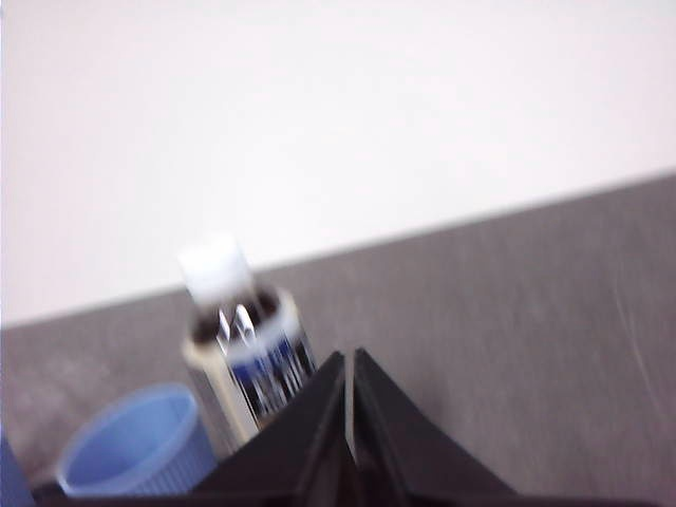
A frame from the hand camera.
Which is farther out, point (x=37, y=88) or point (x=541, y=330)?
point (x=37, y=88)
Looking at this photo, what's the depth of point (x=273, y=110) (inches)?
~27.0 in
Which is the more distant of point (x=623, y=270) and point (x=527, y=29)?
point (x=527, y=29)
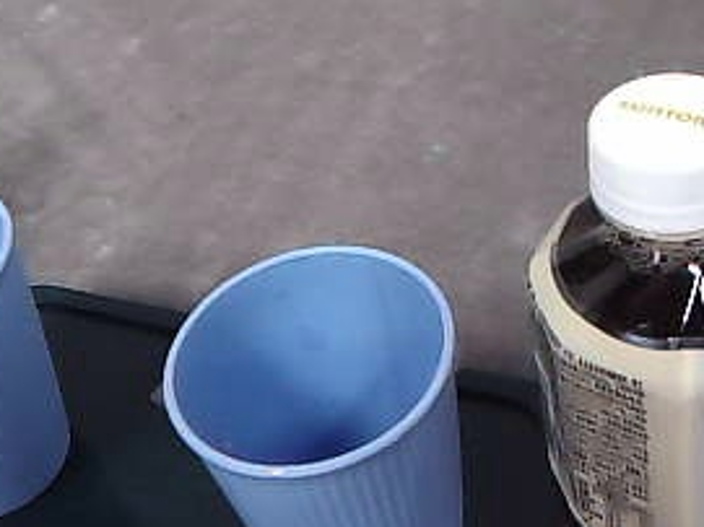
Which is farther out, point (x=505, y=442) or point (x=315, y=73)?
point (x=315, y=73)
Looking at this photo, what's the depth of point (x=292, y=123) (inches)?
~22.8 in
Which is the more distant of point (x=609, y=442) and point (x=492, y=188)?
point (x=492, y=188)
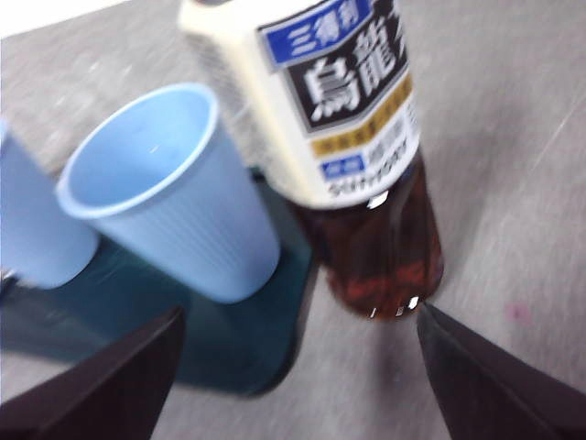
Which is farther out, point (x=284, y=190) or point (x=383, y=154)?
point (x=284, y=190)
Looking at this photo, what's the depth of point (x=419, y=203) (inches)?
~5.9 in
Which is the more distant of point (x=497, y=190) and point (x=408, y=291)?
point (x=497, y=190)
